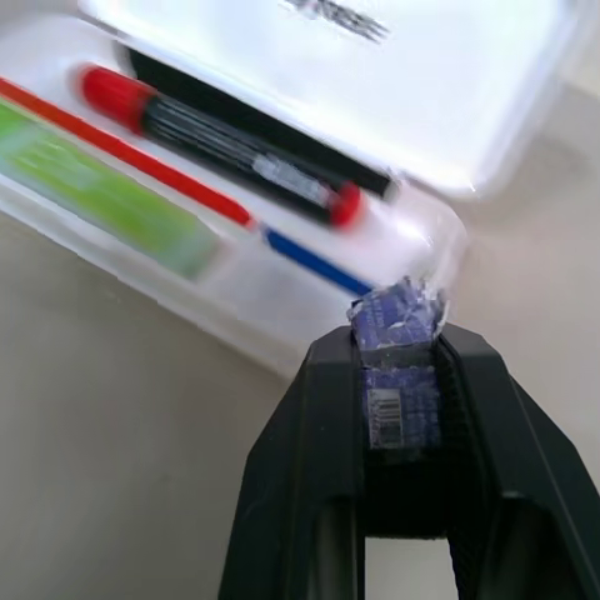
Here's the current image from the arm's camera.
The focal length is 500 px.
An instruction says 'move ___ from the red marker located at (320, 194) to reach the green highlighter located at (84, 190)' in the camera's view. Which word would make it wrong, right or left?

right

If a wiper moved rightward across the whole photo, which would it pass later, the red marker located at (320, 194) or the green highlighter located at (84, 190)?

the red marker

